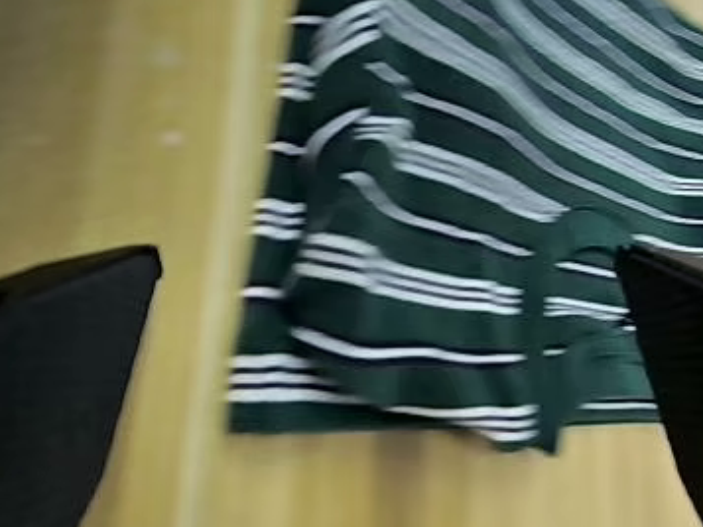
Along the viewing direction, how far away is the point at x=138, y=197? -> 13.9 cm
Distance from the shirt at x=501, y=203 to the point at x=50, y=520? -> 18.0 cm
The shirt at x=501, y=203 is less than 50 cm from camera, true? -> yes
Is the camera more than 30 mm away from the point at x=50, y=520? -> yes
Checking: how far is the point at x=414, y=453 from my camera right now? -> 19.1 cm
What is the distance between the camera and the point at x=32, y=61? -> 12.6 cm
